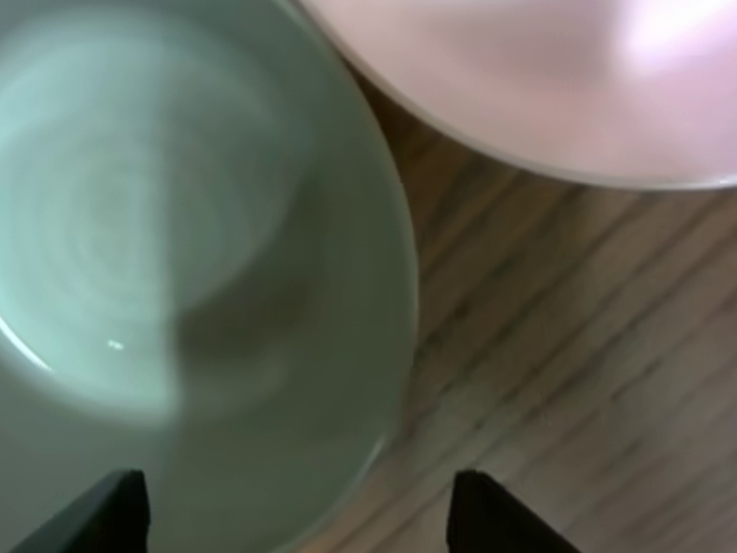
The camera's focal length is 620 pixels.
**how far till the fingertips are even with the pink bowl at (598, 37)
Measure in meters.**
The pink bowl at (598, 37) is 0.06 meters ahead.

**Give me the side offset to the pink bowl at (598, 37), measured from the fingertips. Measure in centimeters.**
6 centimeters right or so.

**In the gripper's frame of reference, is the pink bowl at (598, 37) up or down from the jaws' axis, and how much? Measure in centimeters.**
Move the gripper 6 centimeters up.

